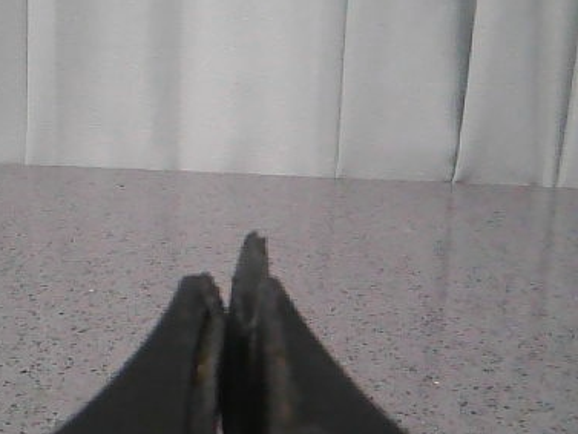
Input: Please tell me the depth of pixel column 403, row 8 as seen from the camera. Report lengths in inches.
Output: 28.5 in
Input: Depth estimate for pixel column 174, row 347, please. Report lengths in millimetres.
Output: 95 mm
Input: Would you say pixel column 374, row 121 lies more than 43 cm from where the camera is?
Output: yes
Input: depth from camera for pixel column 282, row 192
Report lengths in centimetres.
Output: 70.7 cm
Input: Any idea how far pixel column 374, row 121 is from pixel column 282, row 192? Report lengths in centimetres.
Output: 12.7 cm
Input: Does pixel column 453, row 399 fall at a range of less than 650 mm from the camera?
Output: yes
